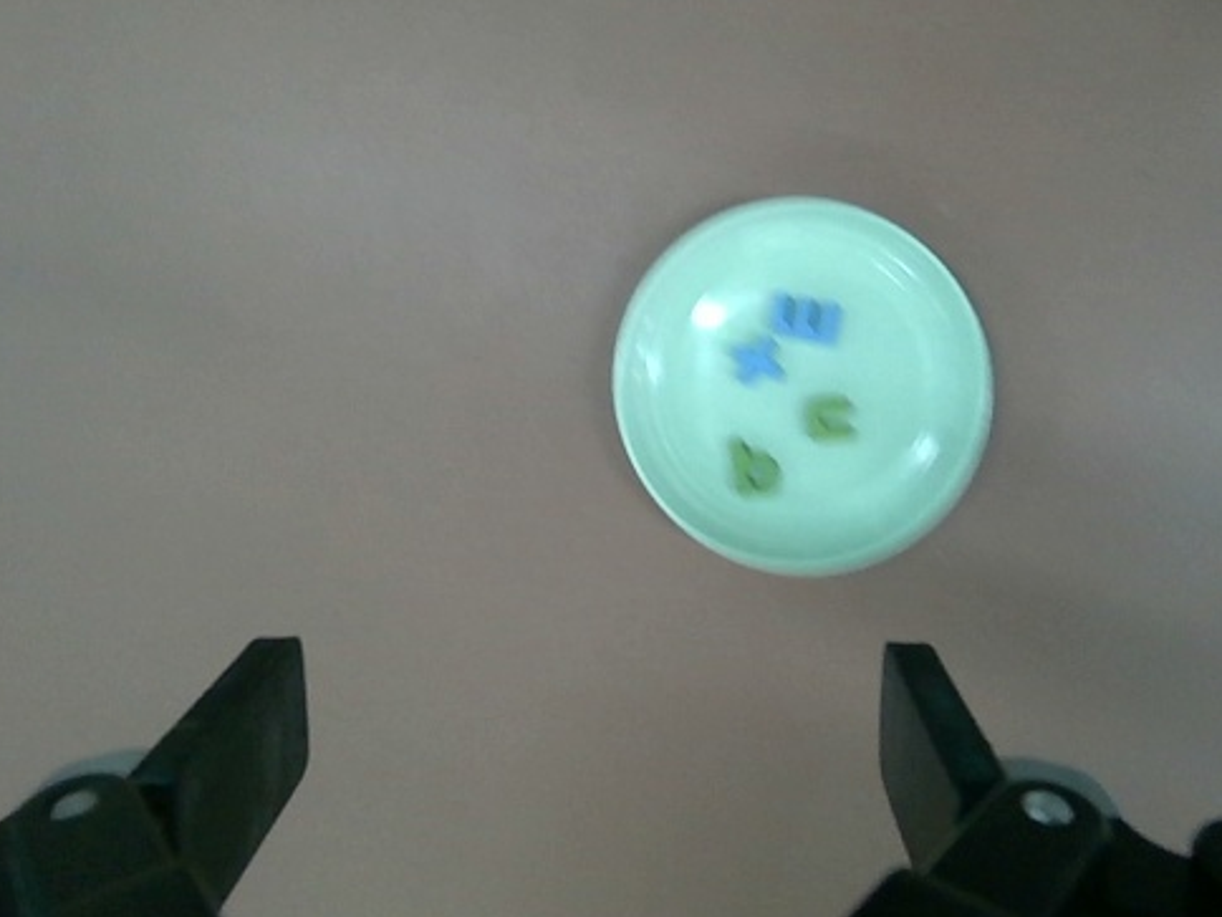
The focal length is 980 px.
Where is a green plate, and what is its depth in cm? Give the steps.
Location: (801, 359)
Opposite edges: (667, 251), (936, 521)
Size in the image = sqrt((936 - 667)**2 + (521 - 251)**2) = 381 px
Physical size ~ 20.5 cm
Depth = focal length * physical size / size in the image = 980 * 20.5 / 381 = 52.7 cm
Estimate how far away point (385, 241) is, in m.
0.578
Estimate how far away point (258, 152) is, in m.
0.586
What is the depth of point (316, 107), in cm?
58.3
